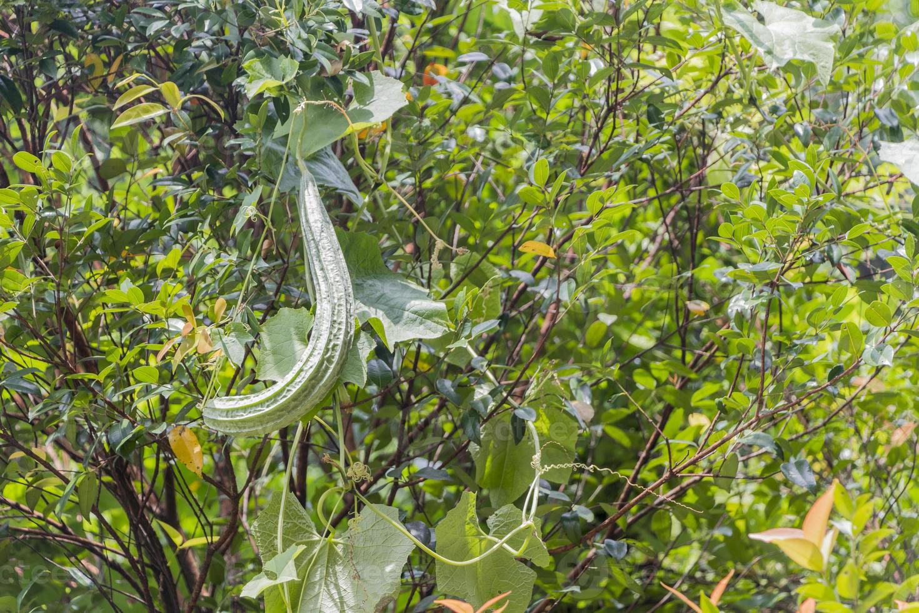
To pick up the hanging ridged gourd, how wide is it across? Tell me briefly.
It measures about 0.04 m.
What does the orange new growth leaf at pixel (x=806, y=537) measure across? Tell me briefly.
Best guess: 0.04 m.
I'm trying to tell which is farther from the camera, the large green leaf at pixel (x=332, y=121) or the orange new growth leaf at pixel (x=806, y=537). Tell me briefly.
The large green leaf is farther.
